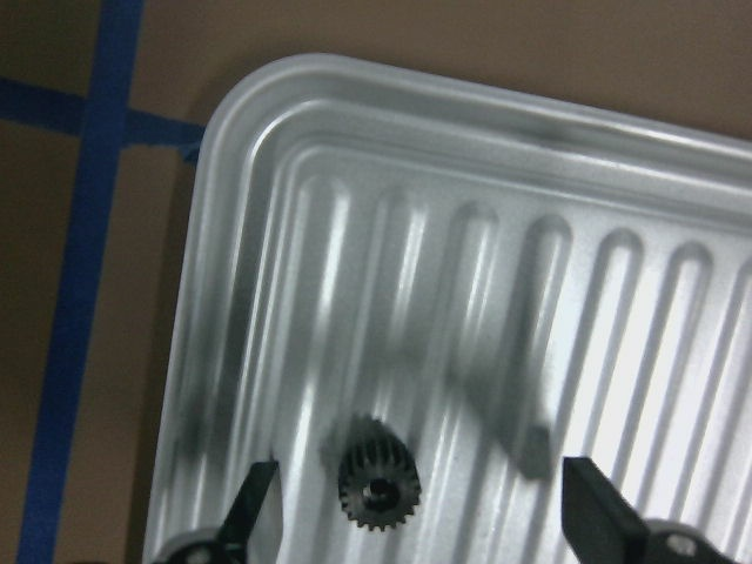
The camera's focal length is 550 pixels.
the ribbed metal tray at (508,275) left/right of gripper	Right
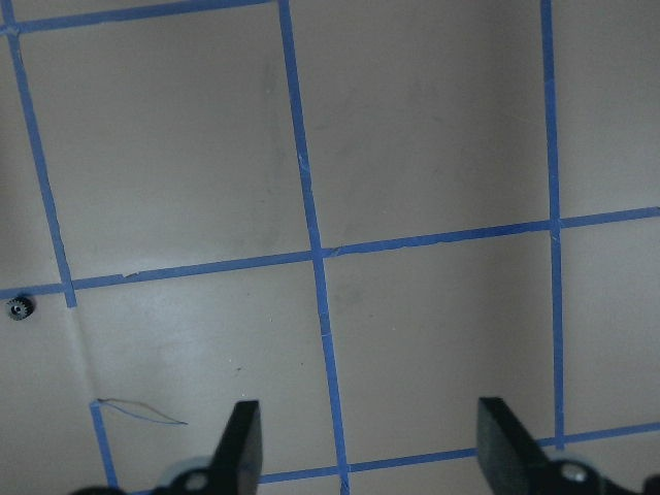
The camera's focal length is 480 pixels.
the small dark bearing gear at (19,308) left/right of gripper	Left
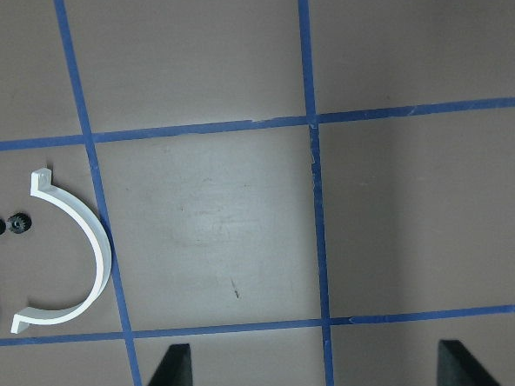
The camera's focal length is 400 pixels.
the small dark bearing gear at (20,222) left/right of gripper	Left
